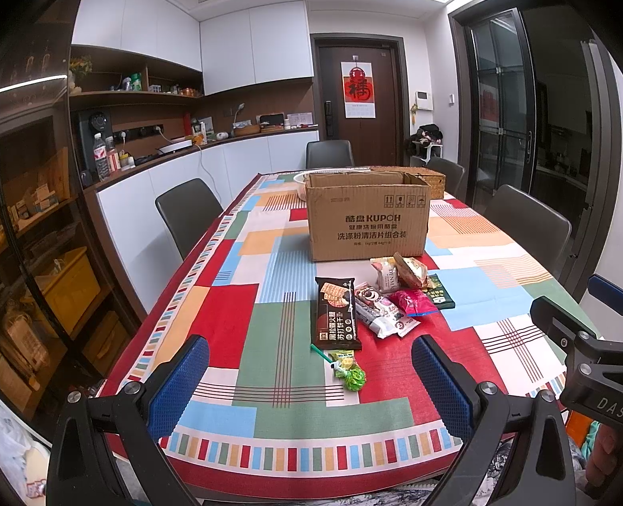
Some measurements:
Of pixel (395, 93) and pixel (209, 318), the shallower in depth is pixel (209, 318).
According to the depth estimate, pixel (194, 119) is 2.08 meters from the camera.
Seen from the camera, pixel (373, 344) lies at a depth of 0.30 meters.
